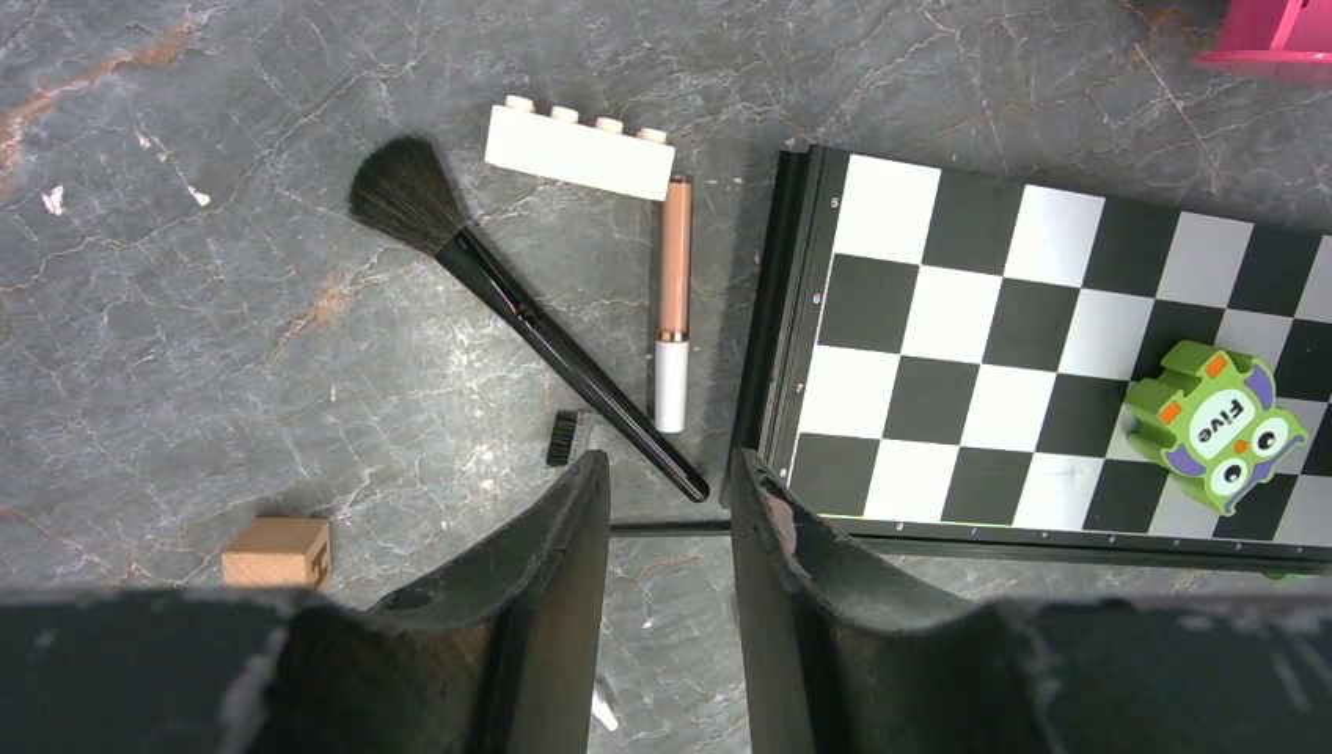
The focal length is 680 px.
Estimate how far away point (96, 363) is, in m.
0.257
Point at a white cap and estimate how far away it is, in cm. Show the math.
Pixel: (673, 352)
Endpoints: (672, 343), (672, 432)
Span in pixels = 432 - 343 = 89 px
Real span ~ 3.8 cm
Depth = focal length * real span / span in pixels = 680 * 3.8 / 89 = 29.0 cm
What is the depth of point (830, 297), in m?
0.257
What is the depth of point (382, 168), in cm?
24.2
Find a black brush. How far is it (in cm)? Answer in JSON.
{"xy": [399, 200], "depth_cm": 24.4}
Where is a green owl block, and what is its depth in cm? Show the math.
Pixel: (1218, 432)
Endpoints: (1167, 467), (1267, 367)
Span in pixels = sqrt((1267 - 1167)**2 + (467 - 367)**2) = 141 px
Real span ~ 5.6 cm
Depth = focal length * real span / span in pixels = 680 * 5.6 / 141 = 27.0 cm
